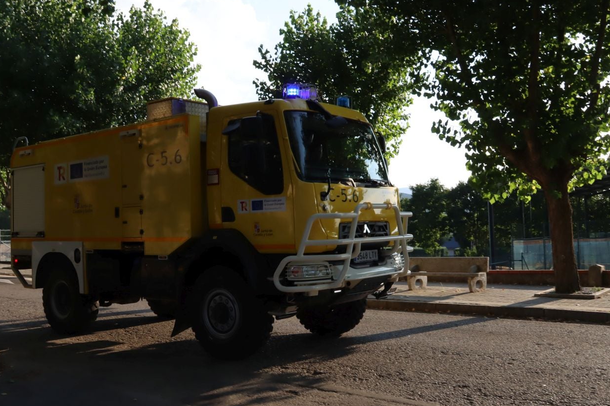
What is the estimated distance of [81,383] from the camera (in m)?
6.81

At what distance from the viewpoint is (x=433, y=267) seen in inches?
681

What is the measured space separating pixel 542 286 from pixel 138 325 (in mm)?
10869

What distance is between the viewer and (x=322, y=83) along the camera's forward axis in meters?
21.2

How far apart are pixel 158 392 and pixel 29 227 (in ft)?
17.6

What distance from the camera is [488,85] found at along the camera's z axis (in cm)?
1444

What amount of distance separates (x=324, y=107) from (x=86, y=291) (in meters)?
4.32

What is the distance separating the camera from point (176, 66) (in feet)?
78.6

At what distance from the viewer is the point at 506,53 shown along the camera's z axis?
14.0 metres

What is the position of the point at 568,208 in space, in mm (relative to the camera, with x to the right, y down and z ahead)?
(5652, 125, 14674)

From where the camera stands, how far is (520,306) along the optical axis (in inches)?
479

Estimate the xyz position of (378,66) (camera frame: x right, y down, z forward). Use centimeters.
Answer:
(218, -412, 2013)

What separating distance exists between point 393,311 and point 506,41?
20.0 feet

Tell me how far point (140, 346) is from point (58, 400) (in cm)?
282

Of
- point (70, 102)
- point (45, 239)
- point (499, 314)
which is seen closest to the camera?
point (45, 239)

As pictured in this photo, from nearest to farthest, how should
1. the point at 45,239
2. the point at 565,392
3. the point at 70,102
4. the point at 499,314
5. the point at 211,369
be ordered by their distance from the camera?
the point at 565,392 → the point at 211,369 → the point at 45,239 → the point at 499,314 → the point at 70,102

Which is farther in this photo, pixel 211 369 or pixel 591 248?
pixel 591 248

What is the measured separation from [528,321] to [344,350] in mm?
4372

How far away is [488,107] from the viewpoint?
46.6ft

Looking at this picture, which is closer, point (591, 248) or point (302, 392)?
point (302, 392)

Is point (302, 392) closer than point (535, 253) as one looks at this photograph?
Yes

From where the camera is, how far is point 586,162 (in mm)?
15106

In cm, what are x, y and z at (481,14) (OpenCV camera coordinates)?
(348, -376, 1346)
